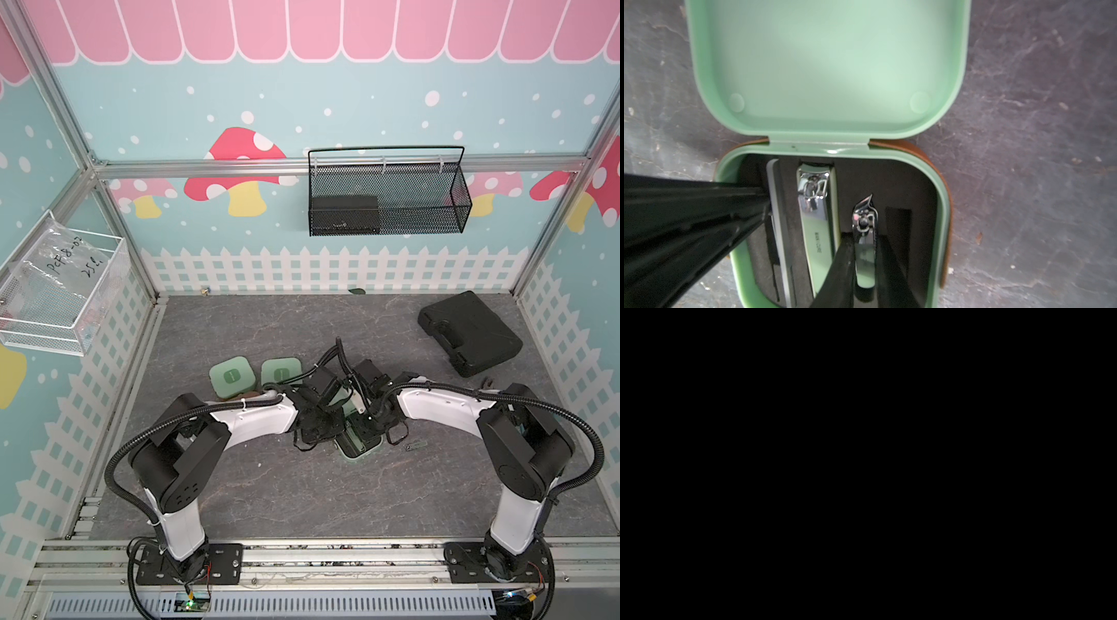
**How far above or below the gripper's pointing line does the open case at [941, 213] sit in the in-hand camera? Roughly is fine.**
up 28 millimetres

**Is the black insert at [904, 186] at a distance of less than 80 millimetres from the tips of the gripper fingers?**
yep

**Point the gripper at the large clipper at [816, 213]: going by the camera picture, up or down?**
up

